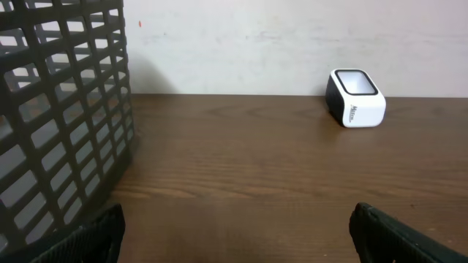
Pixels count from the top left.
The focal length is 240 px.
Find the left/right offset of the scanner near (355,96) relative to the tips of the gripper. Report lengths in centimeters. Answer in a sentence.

The side offset from the fingertips to the scanner near (355,96) works out to 23.3cm to the right.

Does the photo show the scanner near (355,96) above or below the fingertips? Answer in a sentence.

The scanner near (355,96) appears above the fingertips in the photo.

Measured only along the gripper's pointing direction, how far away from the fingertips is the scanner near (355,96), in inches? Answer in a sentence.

Looking down the gripper's axis, the fingertips are behind the scanner near (355,96) by 14.7in.

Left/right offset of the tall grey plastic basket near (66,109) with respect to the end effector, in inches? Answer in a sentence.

I need to move sideways to line up with the tall grey plastic basket near (66,109), and the move is 6.4in to the left.

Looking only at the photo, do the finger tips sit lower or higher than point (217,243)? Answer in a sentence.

The finger tips are higher in the photo.

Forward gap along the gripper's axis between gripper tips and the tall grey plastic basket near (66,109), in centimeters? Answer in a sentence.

Measured along the approach axis, the fingertips are short of the tall grey plastic basket near (66,109) by 14.1cm.

